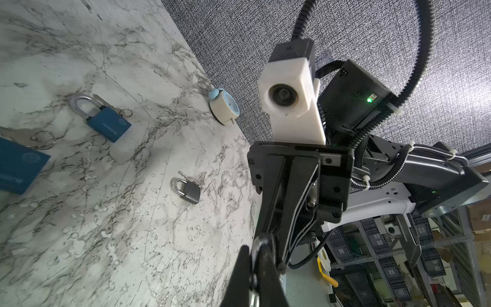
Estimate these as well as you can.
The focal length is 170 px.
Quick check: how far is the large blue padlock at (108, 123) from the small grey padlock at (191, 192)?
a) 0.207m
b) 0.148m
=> b) 0.148m
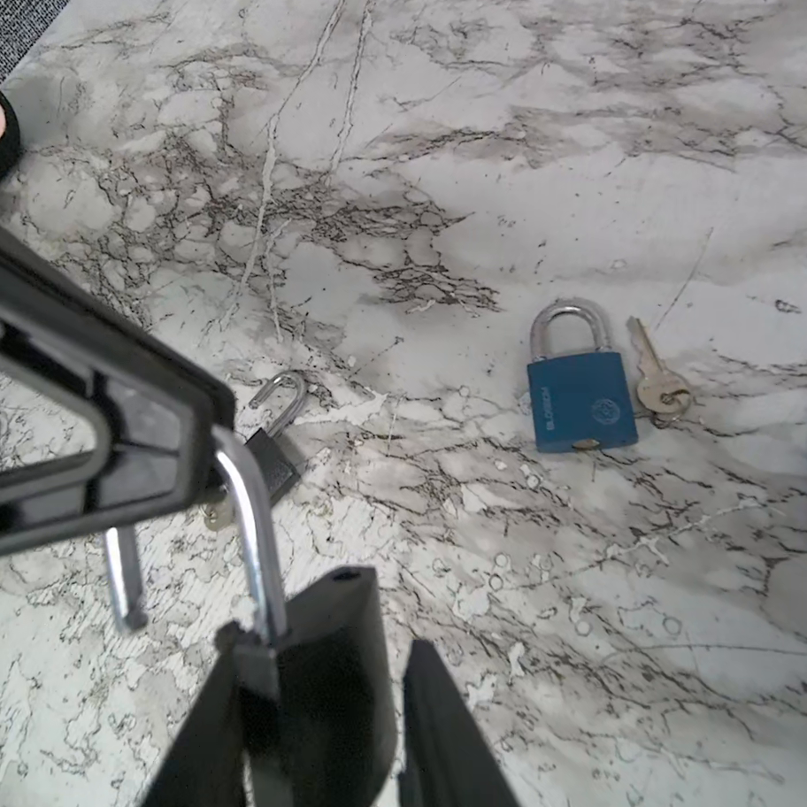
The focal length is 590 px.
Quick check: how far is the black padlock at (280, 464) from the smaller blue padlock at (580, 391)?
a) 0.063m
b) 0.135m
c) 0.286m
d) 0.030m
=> b) 0.135m
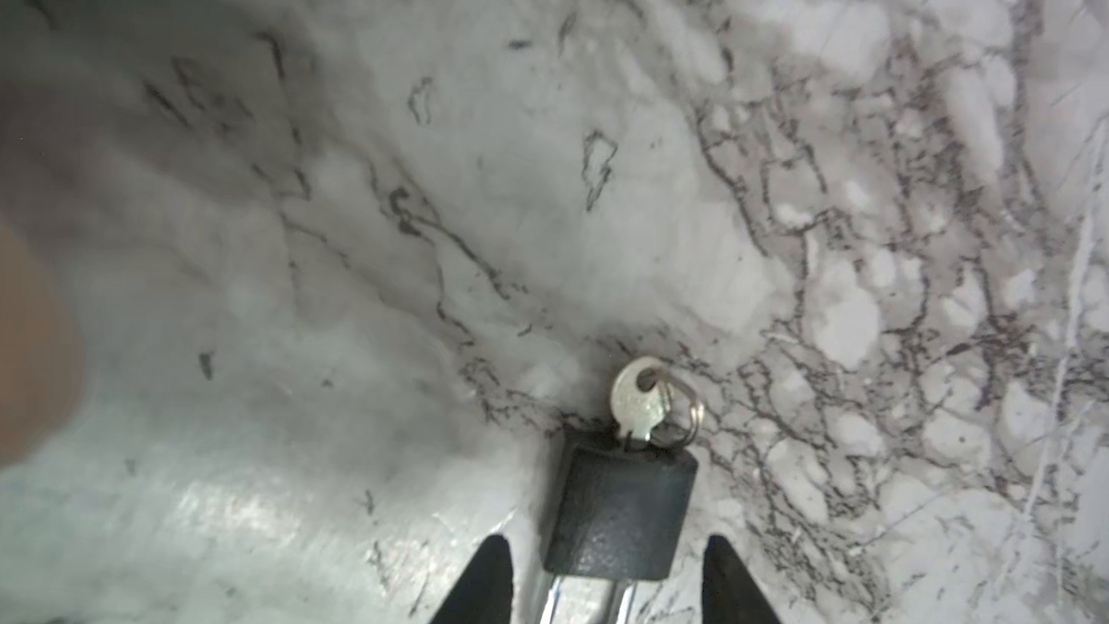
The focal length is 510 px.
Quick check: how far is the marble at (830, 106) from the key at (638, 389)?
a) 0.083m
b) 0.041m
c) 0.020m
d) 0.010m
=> a) 0.083m
